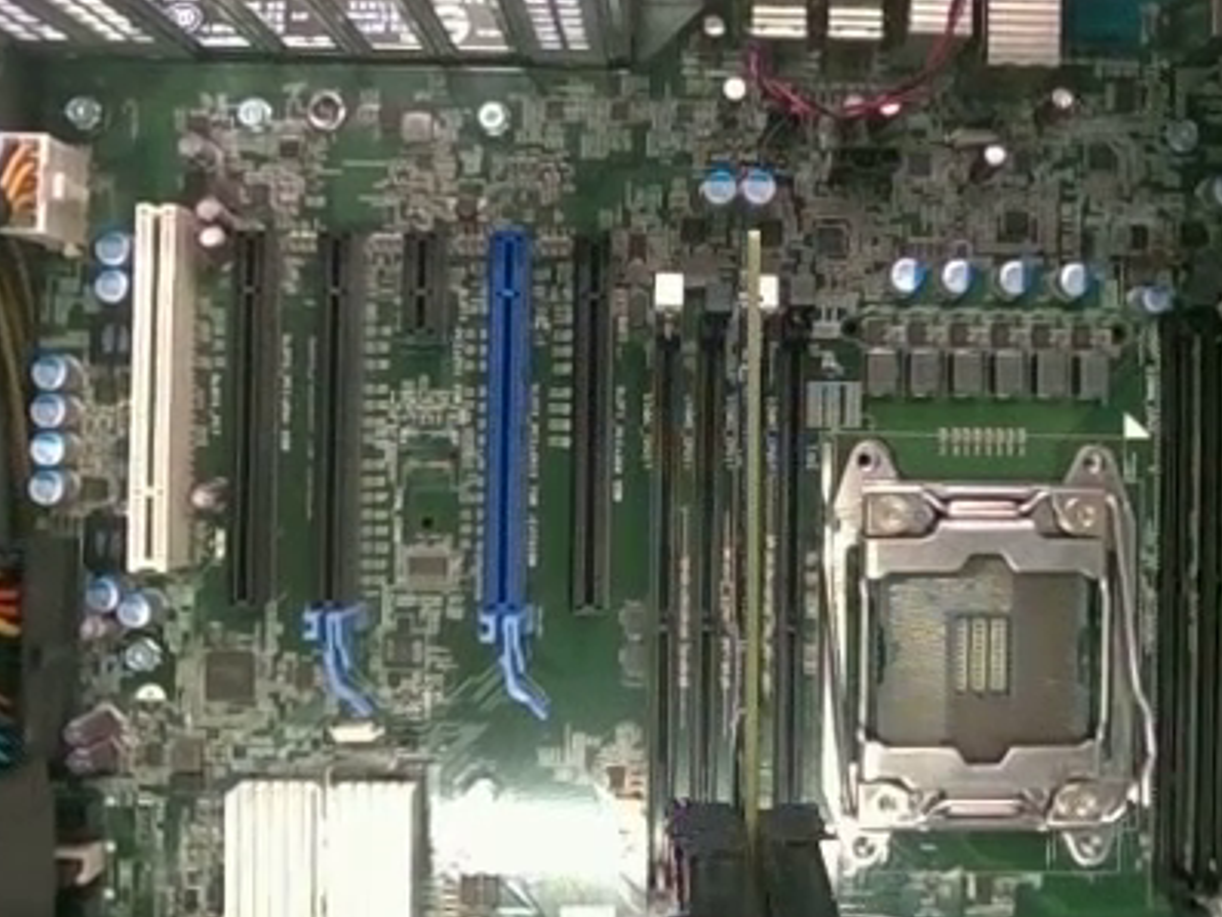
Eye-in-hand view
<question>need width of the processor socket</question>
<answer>7.4 cm.</answer>
